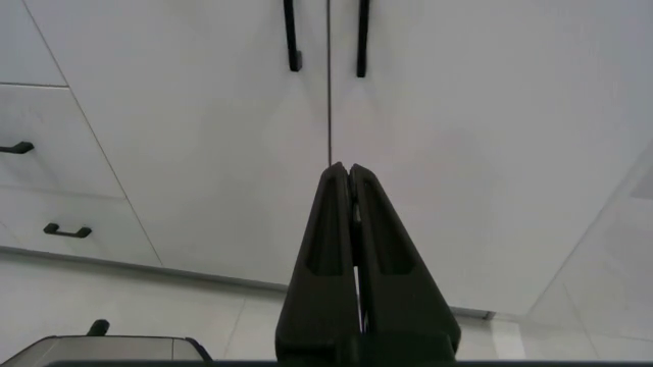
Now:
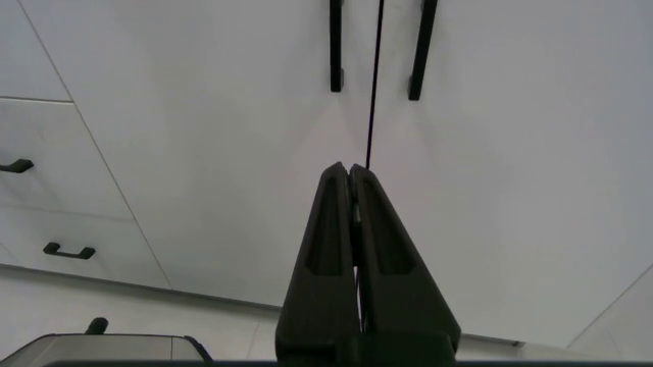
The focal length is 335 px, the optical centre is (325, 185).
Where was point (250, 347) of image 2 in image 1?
[236, 322]
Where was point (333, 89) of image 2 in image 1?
[291, 68]
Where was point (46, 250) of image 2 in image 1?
[46, 230]
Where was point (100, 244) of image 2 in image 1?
[96, 223]
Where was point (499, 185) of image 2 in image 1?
[447, 156]
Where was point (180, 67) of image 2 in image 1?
[160, 53]
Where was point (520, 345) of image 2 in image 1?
[490, 317]
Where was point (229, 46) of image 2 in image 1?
[201, 33]
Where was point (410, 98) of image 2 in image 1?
[358, 75]
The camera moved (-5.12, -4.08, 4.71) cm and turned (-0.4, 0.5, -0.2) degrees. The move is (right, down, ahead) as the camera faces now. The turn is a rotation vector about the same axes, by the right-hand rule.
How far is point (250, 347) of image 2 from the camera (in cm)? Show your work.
Same point in image 1: (236, 322)
Lens distortion: small
Corrected for the turn = (236, 322) rotated by (0.4, -0.5, 0.2) degrees = (233, 319)
Disparity in y = 319 - 347 = -28 px
Pixels from centre = 319 - 185 = 134 px
Depth = (focal length * move down - pixels from centre * move ahead) / disparity = (335 * (-4.08) - 134 * 4.71) / (-28) = (-1366.8 - 631.14) / (-28) = -1997.94 / (-28) = 71.4 cm
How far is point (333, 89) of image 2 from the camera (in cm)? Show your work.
Same point in image 1: (291, 68)
Lens distortion: small
Corrected for the turn = (291, 68) rotated by (0.4, -0.5, 0.2) degrees = (288, 65)
Disparity in x = 288 - 333 = -45 px
Pixels from centre = 288 - 325 = -37 px
Depth = (focal length * move right - pixels from centre * move ahead) / disparity = (335 * (-5.12) - (-37) * 4.71) / (-45) = (-1715.2 - (-174.27)) / (-45) = -1540.93 / (-45) = 34.2 cm
